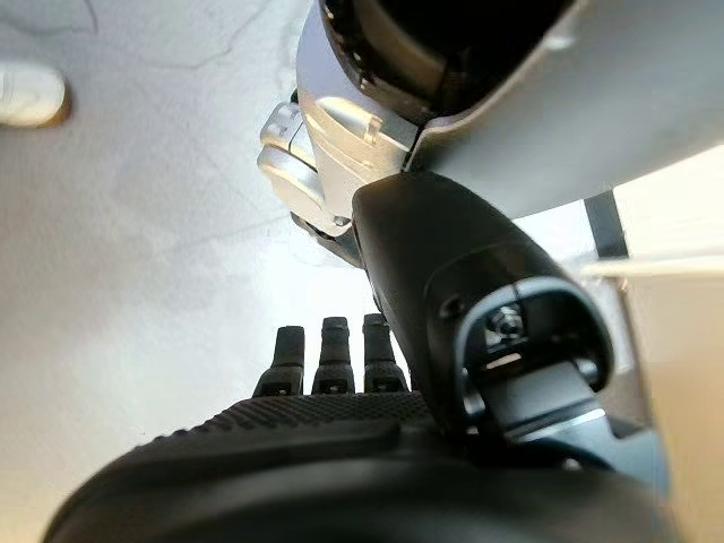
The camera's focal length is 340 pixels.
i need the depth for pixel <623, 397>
83.3 cm.
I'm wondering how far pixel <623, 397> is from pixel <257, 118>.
104.5 cm.
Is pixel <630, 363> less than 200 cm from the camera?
Yes.
